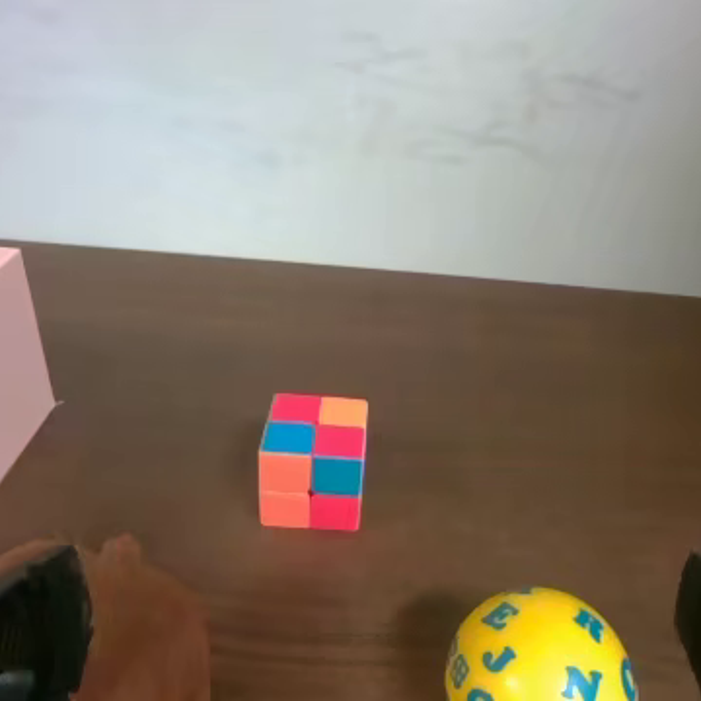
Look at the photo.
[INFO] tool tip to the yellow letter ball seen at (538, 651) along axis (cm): 7.5
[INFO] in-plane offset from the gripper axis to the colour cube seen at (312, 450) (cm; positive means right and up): -3.9, -10.1
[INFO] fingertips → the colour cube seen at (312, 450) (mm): 215
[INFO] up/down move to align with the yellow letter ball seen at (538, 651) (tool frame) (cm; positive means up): -10.5
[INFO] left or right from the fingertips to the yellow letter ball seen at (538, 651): right
